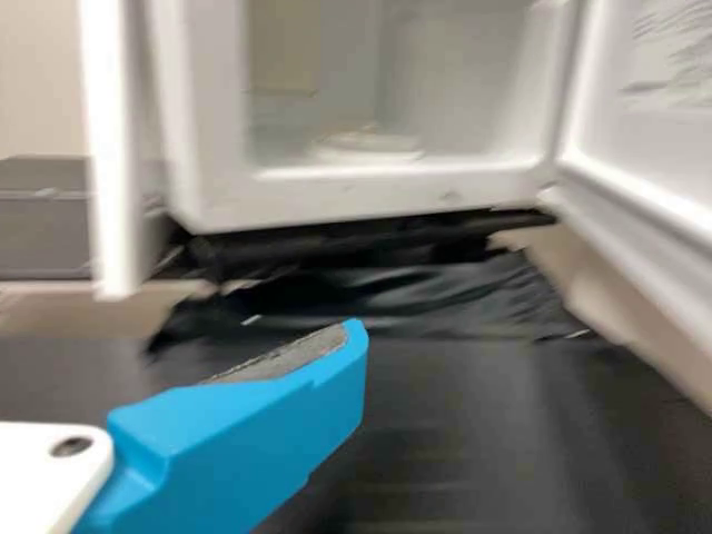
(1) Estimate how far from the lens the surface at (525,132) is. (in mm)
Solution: 404
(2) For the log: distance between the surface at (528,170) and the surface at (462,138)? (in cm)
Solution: 7.4
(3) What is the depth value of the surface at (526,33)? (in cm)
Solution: 38.9
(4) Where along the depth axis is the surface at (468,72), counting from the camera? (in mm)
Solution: 441
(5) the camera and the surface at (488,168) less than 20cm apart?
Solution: nope
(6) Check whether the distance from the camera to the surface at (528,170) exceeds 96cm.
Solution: nope
